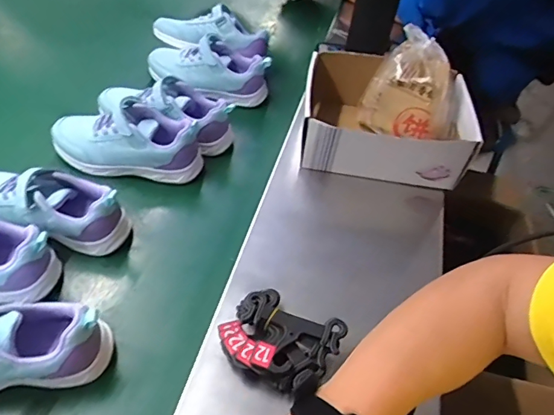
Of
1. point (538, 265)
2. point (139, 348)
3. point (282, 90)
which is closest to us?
point (538, 265)

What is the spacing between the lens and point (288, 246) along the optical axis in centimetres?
58.9

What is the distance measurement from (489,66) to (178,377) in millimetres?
994

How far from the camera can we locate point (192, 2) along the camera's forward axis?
4.251 ft

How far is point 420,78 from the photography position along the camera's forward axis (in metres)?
0.646

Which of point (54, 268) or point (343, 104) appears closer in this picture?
point (54, 268)

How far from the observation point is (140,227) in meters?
0.594

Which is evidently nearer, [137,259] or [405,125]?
[137,259]

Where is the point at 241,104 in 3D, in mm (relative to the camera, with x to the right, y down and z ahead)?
(-60, -175, 782)

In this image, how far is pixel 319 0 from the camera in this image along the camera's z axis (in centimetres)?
110.2

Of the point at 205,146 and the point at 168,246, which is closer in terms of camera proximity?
the point at 168,246

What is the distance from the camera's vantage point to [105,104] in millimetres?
689

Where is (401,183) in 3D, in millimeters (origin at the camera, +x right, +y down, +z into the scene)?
(179, -34, 662)

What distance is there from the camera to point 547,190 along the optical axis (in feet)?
5.953

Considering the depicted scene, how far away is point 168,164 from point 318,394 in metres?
0.396

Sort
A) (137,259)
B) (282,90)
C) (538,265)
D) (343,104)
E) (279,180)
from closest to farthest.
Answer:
(538,265)
(137,259)
(279,180)
(343,104)
(282,90)

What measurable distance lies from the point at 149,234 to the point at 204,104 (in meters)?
0.223

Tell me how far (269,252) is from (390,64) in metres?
0.340

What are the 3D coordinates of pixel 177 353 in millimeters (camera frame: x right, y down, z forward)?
(-109, 159, 505)

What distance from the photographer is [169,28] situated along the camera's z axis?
0.828 m

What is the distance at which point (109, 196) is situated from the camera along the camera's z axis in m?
0.506

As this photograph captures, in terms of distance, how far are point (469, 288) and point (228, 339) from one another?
231 mm

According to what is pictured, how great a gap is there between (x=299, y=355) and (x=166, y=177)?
31.5cm
